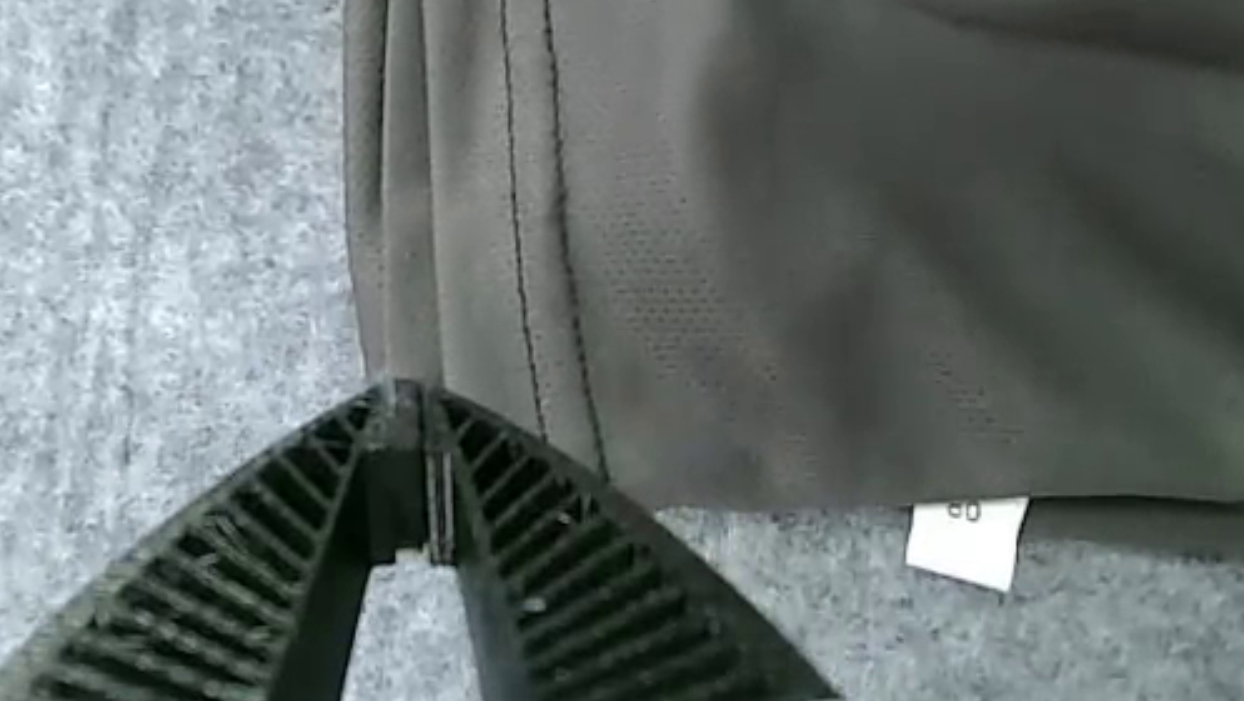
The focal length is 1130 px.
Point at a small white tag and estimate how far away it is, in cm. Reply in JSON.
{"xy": [967, 539], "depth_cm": 16.2}
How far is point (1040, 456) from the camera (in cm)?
15.8
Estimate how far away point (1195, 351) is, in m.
0.155
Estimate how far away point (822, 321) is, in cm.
15.6
